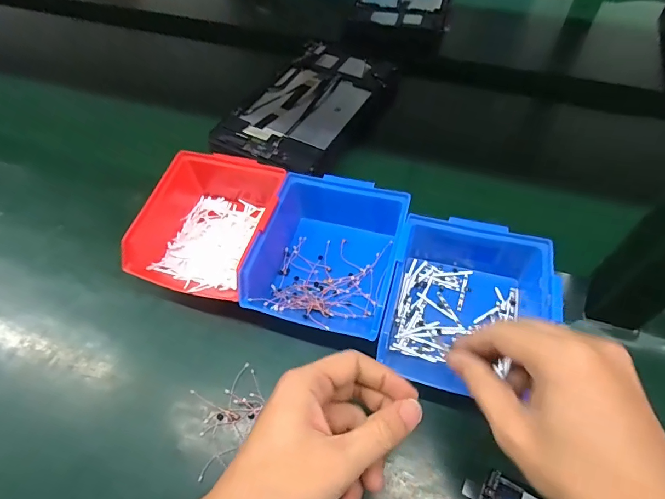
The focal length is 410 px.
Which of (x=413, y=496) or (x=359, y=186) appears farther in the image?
(x=359, y=186)

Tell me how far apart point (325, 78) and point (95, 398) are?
0.463 meters

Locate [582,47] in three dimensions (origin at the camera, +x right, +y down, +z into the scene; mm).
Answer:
(488, -394, 794)

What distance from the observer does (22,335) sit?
38.3cm

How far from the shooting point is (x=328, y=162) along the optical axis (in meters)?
0.486

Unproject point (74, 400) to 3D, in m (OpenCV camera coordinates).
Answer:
(-0.221, 0.129, 0.350)

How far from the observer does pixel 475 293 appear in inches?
15.01

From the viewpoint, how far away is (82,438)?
13.11 inches

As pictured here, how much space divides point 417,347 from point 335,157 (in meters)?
0.255

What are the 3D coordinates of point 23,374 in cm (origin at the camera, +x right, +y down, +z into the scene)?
(-27.9, 11.3, 36.8)

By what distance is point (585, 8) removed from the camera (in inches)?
30.24

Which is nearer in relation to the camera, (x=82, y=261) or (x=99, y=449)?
(x=99, y=449)

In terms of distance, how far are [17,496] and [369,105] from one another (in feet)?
1.735

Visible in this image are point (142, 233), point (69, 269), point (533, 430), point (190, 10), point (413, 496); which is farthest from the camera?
point (190, 10)

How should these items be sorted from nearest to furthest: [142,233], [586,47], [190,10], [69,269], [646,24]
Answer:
[142,233], [69,269], [646,24], [586,47], [190,10]

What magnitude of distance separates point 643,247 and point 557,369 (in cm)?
15.4

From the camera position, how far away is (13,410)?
0.350 m

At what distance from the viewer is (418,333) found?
0.364m

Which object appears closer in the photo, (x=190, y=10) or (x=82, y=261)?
(x=82, y=261)

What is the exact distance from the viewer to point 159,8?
1553 millimetres

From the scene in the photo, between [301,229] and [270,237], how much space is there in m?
0.061

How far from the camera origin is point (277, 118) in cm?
52.0

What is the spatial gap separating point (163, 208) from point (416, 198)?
0.925ft
